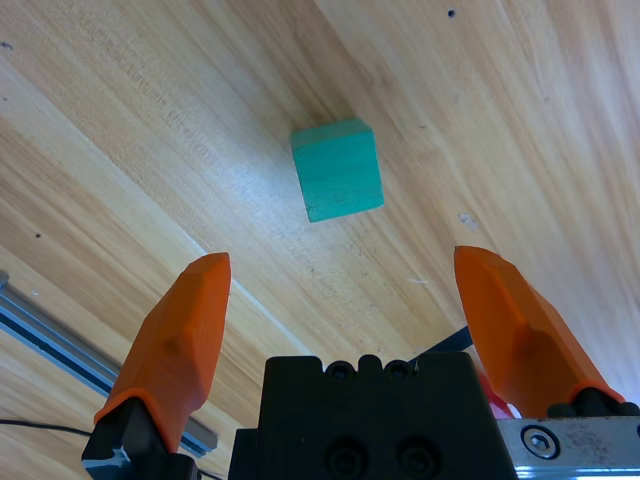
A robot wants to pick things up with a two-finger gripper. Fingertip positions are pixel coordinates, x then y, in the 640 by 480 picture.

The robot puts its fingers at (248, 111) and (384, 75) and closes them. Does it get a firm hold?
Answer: No

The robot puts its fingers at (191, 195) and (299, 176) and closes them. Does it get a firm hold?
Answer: No

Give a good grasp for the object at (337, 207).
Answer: [[279, 175], [387, 150]]

